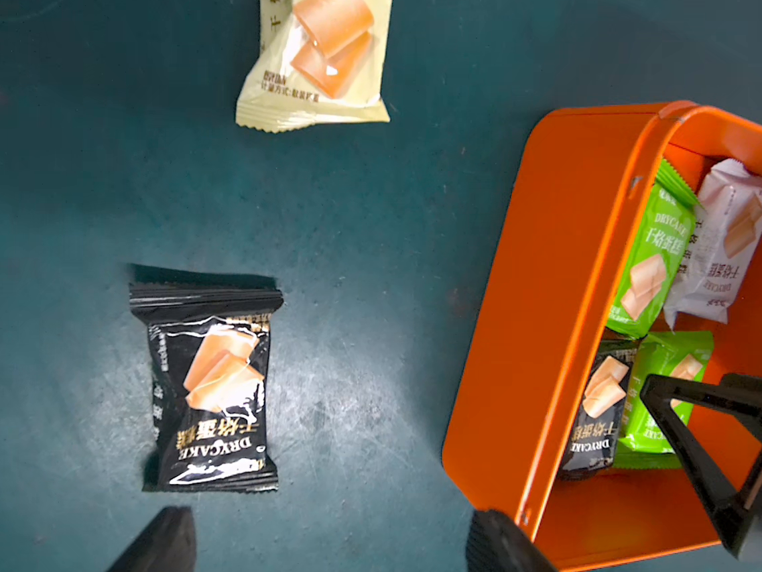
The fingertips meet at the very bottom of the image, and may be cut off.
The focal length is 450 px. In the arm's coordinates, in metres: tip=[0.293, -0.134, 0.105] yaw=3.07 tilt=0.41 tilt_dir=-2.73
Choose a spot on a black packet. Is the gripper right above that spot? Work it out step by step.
Black packet: at (208, 323)
Where the gripper would land: (258, 371)
Gap right in the picture: about -0.015 m
Gap up in the picture: about 0.020 m
Picture right, in the arm's axes = (cos(yaw), sin(yaw)) = (cos(3.07), sin(3.07)) = (-0.997, 0.072)
Picture up, in the arm's axes = (-sin(yaw), cos(yaw)) = (-0.072, -0.997)
Move = gap right * picture right + gap up * picture up = -0.015 * (-0.997, 0.072) + 0.020 * (-0.072, -0.997) = (0.014, -0.021) m
Goal = tip + move = (0.293, -0.134) + (0.014, -0.021) = (0.307, -0.155) m
Length of the move = sqrt(0.014^2 + (-0.021)^2) = 0.025 m
Lined up (within 0.02 m)? 0.025 >= 0.02, so no
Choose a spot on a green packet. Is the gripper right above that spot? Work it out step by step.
Green packet: at (659, 245)
Where the gripper would land: (258, 371)
Gap right in the picture: about 0.199 m
Gap up in the picture: about 0.030 m
Picture right, in the arm's axes = (cos(yaw), sin(yaw)) = (cos(3.07), sin(3.07)) = (-0.997, 0.072)
Picture up, in the arm's axes = (-sin(yaw), cos(yaw)) = (-0.072, -0.997)
Move = gap right * picture right + gap up * picture up = 0.199 * (-0.997, 0.072) + 0.030 * (-0.072, -0.997) = (-0.201, -0.016) m
Goal = tip + move = (0.293, -0.134) + (-0.201, -0.016) = (0.092, -0.150) m
Length of the move = sqrt((-0.201)^2 + (-0.016)^2) = 0.202 m
Lined up (within 0.02 m)? 0.202 >= 0.02, so no
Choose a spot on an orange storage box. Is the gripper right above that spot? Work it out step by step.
Orange storage box: at (624, 516)
Where the gripper would land: (258, 371)
Gap right in the picture: about 0.186 m
Gap up in the picture: about -0.101 m
Picture right, in the arm's axes = (cos(yaw), sin(yaw)) = (cos(3.07), sin(3.07)) = (-0.997, 0.072)
Picture up, in the arm's axes = (-sin(yaw), cos(yaw)) = (-0.072, -0.997)
Move = gap right * picture right + gap up * picture up = 0.186 * (-0.997, 0.072) + (-0.101) * (-0.072, -0.997) = (-0.178, 0.114) m
Goal = tip + move = (0.293, -0.134) + (-0.178, 0.114) = (0.115, -0.020) m
Length of the move = sqrt((-0.178)^2 + 0.114^2) = 0.211 m
Lined up (within 0.02 m)? 0.211 >= 0.02, so no
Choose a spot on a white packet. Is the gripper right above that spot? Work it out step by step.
White packet: at (736, 198)
Where the gripper would land: (258, 371)
Gap right in the picture: about 0.246 m
Gap up in the picture: about 0.051 m
Picture right, in the arm's axes = (cos(yaw), sin(yaw)) = (cos(3.07), sin(3.07)) = (-0.997, 0.072)
Picture up, in the arm's axes = (-sin(yaw), cos(yaw)) = (-0.072, -0.997)
Move = gap right * picture right + gap up * picture up = 0.246 * (-0.997, 0.072) + 0.051 * (-0.072, -0.997) = (-0.249, -0.033) m
Goal = tip + move = (0.293, -0.134) + (-0.249, -0.033) = (0.044, -0.167) m
Length of the move = sqrt((-0.249)^2 + (-0.033)^2) = 0.251 m
Lined up (within 0.02 m)? 0.251 >= 0.02, so no
